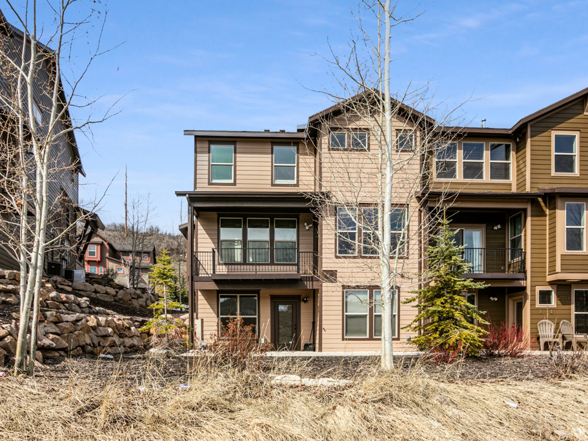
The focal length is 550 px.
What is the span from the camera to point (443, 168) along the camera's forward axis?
18.1m

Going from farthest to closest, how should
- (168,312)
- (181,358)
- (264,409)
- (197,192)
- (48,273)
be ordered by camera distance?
(168,312) → (48,273) → (197,192) → (181,358) → (264,409)

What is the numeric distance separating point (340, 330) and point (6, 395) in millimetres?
11373

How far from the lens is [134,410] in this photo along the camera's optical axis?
6976mm

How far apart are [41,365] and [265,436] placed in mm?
4632

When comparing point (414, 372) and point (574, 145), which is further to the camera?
point (574, 145)

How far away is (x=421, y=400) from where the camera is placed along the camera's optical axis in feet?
26.6

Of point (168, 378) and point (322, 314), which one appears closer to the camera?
point (168, 378)

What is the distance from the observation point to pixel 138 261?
4575 cm

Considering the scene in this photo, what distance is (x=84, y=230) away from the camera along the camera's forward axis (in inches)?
792

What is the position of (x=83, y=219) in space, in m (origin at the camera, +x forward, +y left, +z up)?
(9.80, 3.75, 0.02)

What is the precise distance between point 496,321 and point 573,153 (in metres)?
6.14

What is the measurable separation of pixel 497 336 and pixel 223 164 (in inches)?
393

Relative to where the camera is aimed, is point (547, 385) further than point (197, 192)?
No

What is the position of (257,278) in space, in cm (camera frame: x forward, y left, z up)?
(1718, 113, -181)

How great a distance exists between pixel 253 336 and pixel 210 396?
2598mm

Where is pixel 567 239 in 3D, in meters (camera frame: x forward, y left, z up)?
(17.23, -8.49, -0.60)

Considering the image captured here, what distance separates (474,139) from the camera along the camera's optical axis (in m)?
18.5

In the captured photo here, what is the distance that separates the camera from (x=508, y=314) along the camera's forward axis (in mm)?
18965

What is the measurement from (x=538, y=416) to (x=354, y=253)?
939 cm

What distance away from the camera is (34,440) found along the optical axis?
20.5ft

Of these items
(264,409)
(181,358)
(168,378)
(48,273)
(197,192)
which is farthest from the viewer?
(48,273)

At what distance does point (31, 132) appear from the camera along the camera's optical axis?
862 centimetres
